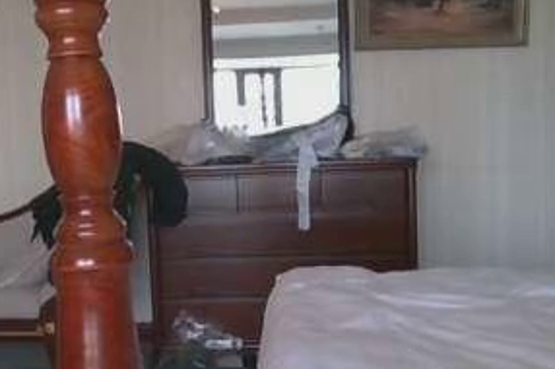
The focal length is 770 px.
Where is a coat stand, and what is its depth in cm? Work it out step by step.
Pixel: (80, 134)
Edge pixels: (41, 108), (114, 102)
Size in the image = sqrt((114 - 41)**2 + (108 - 102)**2) = 73 px
Actual size ~ 7.1 cm
Distance from the camera = focal length * actual size / size in the image = 770 * 7.1 / 73 = 74.9 cm
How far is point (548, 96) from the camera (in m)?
3.65
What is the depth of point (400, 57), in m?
3.70
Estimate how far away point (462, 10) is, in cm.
364.3
